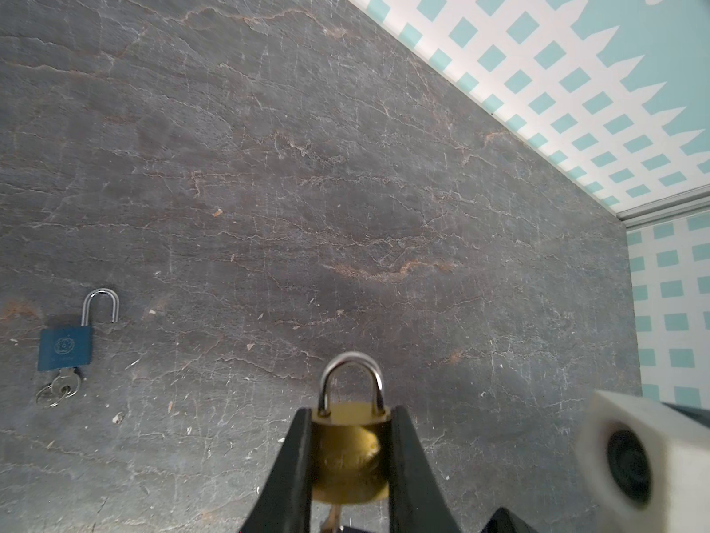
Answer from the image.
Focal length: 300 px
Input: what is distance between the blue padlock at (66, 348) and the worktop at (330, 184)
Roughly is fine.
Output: About 24 centimeters.
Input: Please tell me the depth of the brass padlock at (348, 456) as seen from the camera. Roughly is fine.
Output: About 8 centimeters.
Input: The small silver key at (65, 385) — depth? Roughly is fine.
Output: About 19 centimeters.
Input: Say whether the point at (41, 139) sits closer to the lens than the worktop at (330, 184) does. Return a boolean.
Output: True
